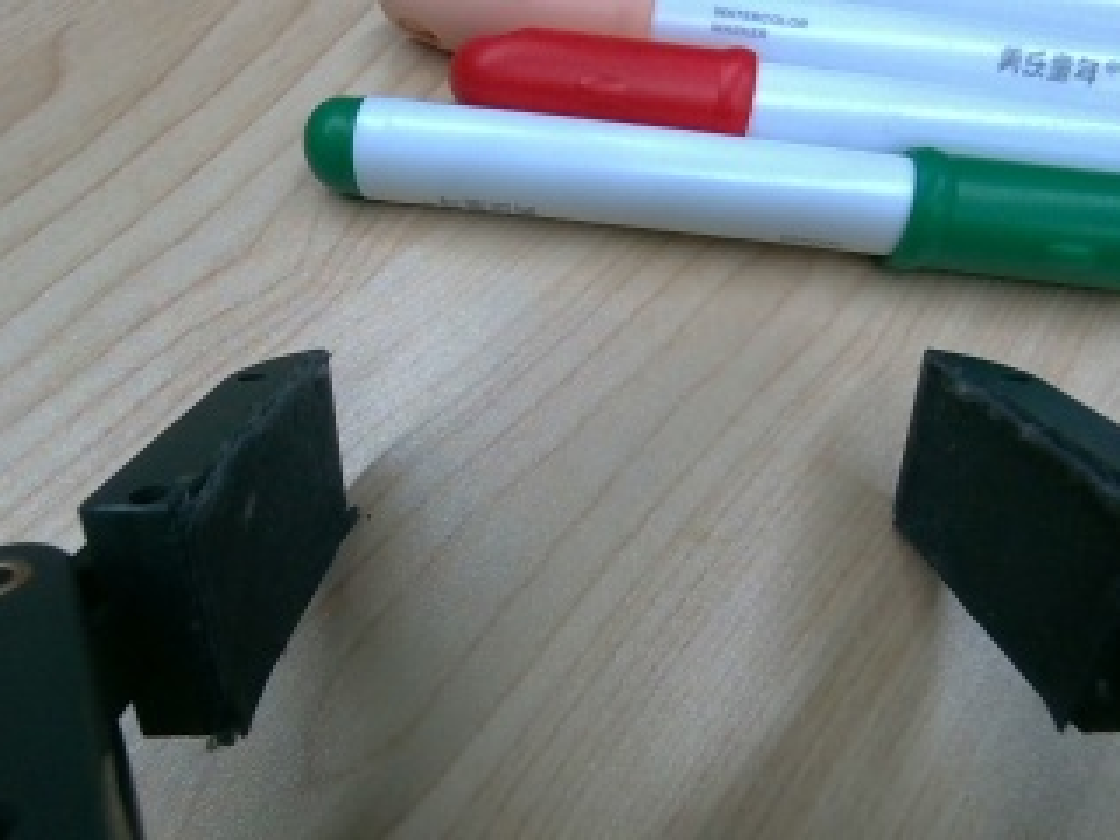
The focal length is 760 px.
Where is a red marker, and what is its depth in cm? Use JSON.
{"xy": [547, 71], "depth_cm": 11.7}
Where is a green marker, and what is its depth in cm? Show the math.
Location: (922, 208)
Edges: (767, 241), (778, 140)
Size in pixels = sqrt((778 - 767)^2 + (241 - 140)^2) = 102 px
Physical size ≈ 1.4 cm
Distance from the camera = focal length * physical size / size in pixels = 760 * 1.4 / 102 = 10.4 cm
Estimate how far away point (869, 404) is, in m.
0.109
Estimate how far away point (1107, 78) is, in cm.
11.7
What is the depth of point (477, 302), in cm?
11.5
